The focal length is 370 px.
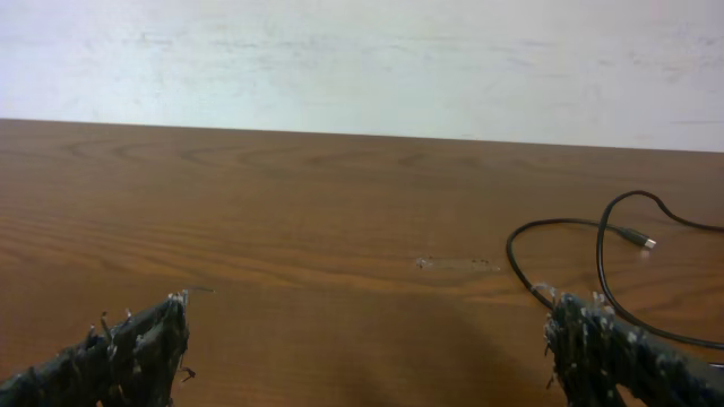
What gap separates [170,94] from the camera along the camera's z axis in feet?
2.045

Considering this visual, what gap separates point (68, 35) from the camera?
23.27 inches

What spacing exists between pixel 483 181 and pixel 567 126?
0.204 m

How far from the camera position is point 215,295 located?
0.325 meters

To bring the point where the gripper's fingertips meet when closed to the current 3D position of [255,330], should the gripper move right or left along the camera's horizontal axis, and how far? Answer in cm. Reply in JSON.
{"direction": "left", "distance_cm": 8.3}

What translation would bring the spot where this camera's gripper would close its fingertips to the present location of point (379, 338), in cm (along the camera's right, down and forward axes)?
(1.7, 7.3, 19.4)

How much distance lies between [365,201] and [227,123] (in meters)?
0.331

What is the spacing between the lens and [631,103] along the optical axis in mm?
550

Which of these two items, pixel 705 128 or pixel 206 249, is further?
pixel 705 128

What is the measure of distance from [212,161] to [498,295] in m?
0.430

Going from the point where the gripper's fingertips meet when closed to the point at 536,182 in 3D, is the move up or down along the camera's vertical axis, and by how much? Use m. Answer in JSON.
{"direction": "up", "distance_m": 0.061}

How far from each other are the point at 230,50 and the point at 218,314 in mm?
434

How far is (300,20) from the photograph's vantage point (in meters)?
0.539

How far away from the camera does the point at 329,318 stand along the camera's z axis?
1.001 feet

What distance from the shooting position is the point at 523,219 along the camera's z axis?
424mm

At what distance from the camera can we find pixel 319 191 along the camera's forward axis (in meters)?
0.472

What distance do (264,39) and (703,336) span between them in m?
0.612

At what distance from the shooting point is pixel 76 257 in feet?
1.202

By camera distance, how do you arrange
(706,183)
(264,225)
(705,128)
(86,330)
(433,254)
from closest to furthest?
(86,330)
(433,254)
(264,225)
(706,183)
(705,128)

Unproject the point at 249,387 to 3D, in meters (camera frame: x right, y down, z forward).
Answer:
(-0.076, 0.129, 0.254)

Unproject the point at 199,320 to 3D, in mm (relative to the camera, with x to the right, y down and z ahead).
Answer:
(-132, 98, 302)

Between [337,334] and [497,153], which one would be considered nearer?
[337,334]

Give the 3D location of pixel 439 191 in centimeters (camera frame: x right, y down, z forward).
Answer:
(10.4, -1.3, 47.3)

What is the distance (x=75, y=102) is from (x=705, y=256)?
37.06 inches

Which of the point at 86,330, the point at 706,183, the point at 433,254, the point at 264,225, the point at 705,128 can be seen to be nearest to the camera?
the point at 86,330

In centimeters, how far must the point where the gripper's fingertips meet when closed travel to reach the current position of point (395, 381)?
19.0

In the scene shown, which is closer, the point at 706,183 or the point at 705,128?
the point at 706,183
